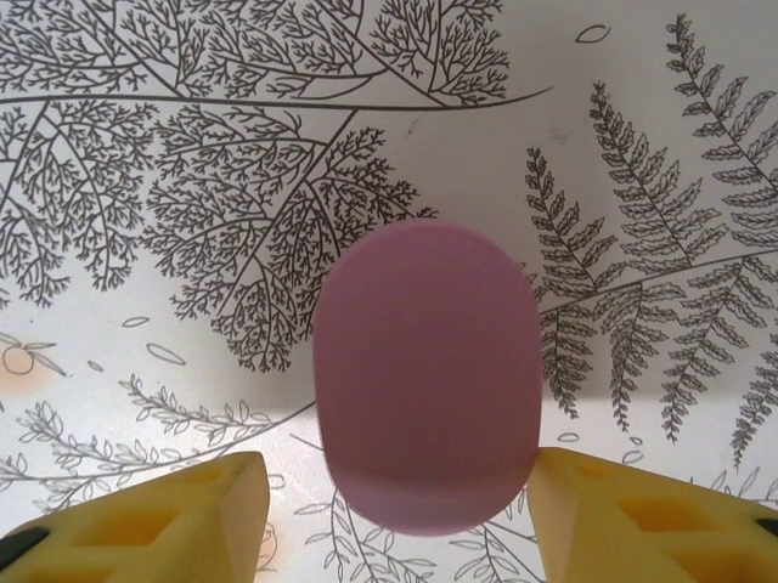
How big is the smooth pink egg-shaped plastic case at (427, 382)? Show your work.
Physical size ≈ 5.6 cm
Endpoints: (427, 220), (427, 535)
Apparent size = 535 − 220 = 315 px
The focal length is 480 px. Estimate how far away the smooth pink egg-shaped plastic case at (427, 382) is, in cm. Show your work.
Depth = focal length × physical size ÷ apparent size = 480 × 5.6 ÷ 315 = 8.5 cm
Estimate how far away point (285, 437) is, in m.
0.111
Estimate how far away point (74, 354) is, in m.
0.105
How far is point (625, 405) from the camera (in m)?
0.111
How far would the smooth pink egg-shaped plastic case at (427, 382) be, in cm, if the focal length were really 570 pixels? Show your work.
Depth = focal length × physical size ÷ apparent size = 570 × 5.6 ÷ 315 = 10.1 cm
